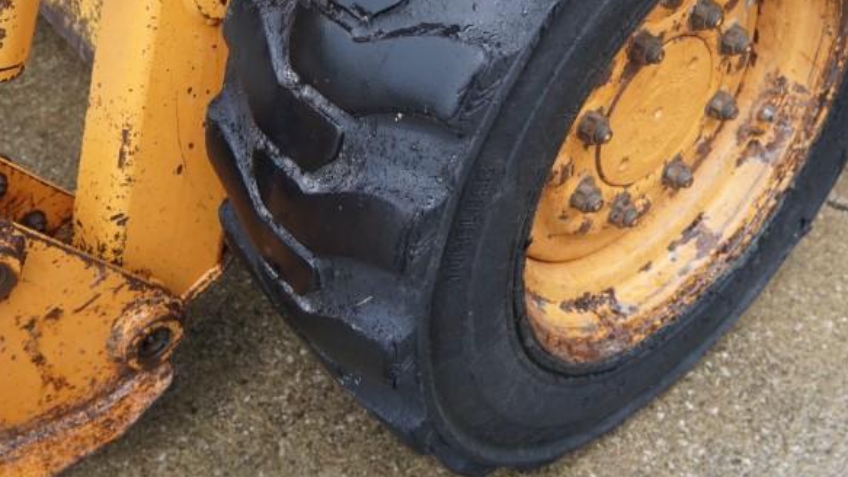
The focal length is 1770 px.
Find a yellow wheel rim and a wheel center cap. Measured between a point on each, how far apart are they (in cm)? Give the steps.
Yellow wheel rim: at (693, 133), depth ≈ 154.7 cm
Wheel center cap: at (658, 112), depth ≈ 148.5 cm
Difference across the image ≈ 4.2 cm
Depth difference = 154.7 − 148.5 = 6.2 cm
Straight-line distance = √(difference across the image² + depth difference²) = √(4.2² + 6.2²) = 7.5 cm
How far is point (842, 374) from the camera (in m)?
1.622
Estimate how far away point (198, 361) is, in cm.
157.5
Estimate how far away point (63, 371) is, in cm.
132.9
